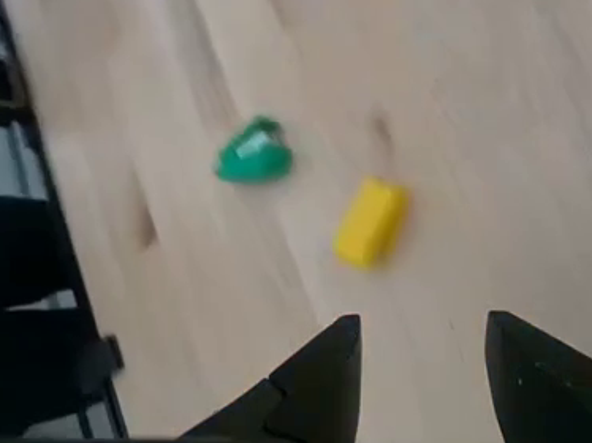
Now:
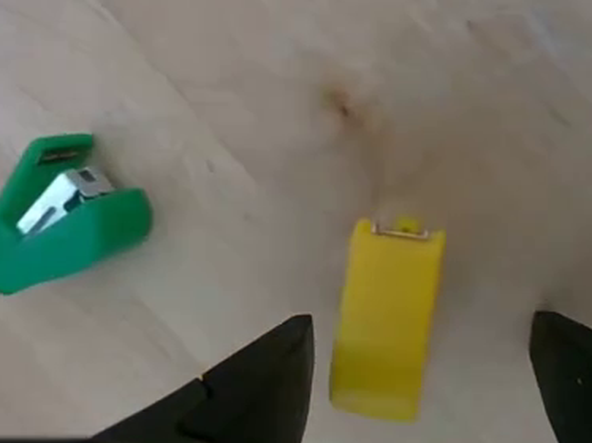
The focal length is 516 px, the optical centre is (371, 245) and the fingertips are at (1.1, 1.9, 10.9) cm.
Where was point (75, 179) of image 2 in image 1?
[266, 137]
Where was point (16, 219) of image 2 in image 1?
[236, 148]
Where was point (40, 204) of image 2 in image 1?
[249, 144]
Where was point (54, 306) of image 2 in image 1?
[233, 200]
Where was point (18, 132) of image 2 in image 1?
[250, 115]
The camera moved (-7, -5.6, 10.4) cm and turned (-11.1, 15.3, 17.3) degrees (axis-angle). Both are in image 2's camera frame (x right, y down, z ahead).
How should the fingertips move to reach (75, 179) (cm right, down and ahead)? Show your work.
Match in image 1: (266, 137)
Lens distortion: small
With the camera's turn undone = (266, 137) rotated by (11.1, -15.3, -17.3) degrees = (50, 76)
Shift in y = 76 − 179 = -103 px
Pixels from centre = 76 − 245 = -169 px
Depth = (focal length × move down − pixels from centre × move ahead) ÷ shift = (516 × (-5.6) − (-169) × 10.4) ÷ (-103) = (-2889.6 − (-1757.6)) ÷ (-103) = -1132 ÷ (-103) = 11.0 cm
Right of the camera = (x − centre x) × depth ÷ focal length = (75 − 371) × 11.0 ÷ 516 = -6.3 cm
Down from the camera = (y − centre y) × depth ÷ focal length = (179 − 245) × 11.0 ÷ 516 = -1.4 cm
From the fingertips = (right, down, depth) − fingertips = (-6.3, -1.4, 11.0) − (1.1, 1.9, 10.9) = (-7.4, -3.3, 0.1) cm
Would closing now pinch that exact spot? no
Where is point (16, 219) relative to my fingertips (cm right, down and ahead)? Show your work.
Match in image 1: (236, 148)
Lens distortion: small
With the camera's turn undone = (236, 148) rotated by (11.1, -15.3, -17.3) degrees = (18, 98)
Shift in y = 98 − 219 = -121 px
Pixels from centre = 98 − 245 = -147 px
Depth = (focal length × move down − pixels from centre × move ahead) ÷ shift = (516 × (-5.6) − (-147) × 10.4) ÷ (-121) = (-2889.6 − (-1528.8)) ÷ (-121) = -1360.8 ÷ (-121) = 11.2 cm
Right of the camera = (x − centre x) × depth ÷ focal length = (16 − 371) × 11.2 ÷ 516 = -7.7 cm
Down from the camera = (y − centre y) × depth ÷ focal length = (219 − 245) × 11.2 ÷ 516 = -0.6 cm
From the fingertips = (right, down, depth) − fingertips = (-7.7, -0.6, 11.2) − (1.1, 1.9, 10.9) = (-8.8, -2.5, 0.3) cm
Would closing now pinch that exact spot? no
